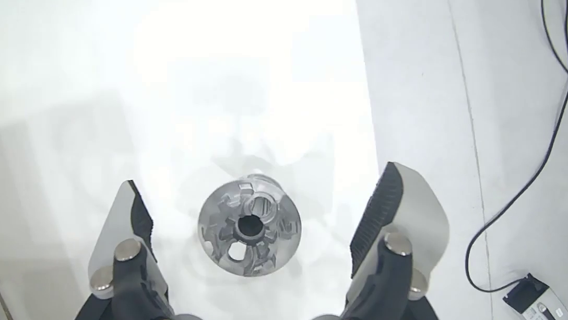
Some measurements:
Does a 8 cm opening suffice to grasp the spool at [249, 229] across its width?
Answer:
yes
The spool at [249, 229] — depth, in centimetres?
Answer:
13.8 cm
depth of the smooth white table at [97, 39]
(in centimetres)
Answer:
17.7 cm
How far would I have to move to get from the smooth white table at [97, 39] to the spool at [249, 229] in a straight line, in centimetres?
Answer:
17.3 cm
